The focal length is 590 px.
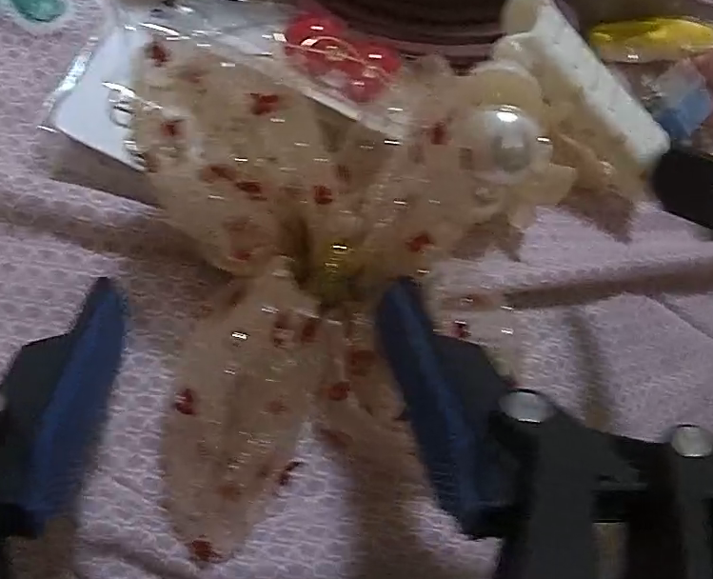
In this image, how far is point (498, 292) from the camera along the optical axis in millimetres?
159

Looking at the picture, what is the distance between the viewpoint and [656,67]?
194mm

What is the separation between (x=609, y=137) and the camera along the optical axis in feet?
0.533

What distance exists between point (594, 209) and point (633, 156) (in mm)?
26

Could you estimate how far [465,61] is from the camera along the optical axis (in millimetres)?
184

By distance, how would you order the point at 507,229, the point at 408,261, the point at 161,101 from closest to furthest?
the point at 161,101 < the point at 408,261 < the point at 507,229

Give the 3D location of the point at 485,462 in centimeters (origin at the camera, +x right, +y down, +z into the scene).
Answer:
(1.9, 2.5, 8.0)

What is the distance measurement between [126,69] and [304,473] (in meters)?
0.105

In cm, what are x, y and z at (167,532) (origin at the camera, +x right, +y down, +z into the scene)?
(-3.5, 5.1, 10.7)

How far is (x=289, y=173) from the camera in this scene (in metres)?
0.107

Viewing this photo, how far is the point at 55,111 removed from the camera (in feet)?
0.379

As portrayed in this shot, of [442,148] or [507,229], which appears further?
[507,229]

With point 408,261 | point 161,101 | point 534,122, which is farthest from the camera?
point 534,122

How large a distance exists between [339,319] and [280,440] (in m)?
0.026

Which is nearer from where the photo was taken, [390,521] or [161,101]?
[161,101]

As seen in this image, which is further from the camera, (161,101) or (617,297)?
(617,297)

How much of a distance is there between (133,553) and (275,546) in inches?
1.15

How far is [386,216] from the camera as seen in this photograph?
0.359ft

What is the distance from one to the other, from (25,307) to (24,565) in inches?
2.27

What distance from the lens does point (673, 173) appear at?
0.132 meters

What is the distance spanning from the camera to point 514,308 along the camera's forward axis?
0.161 m

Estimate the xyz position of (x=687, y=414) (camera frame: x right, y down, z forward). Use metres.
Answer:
(0.118, 0.050, 0.182)
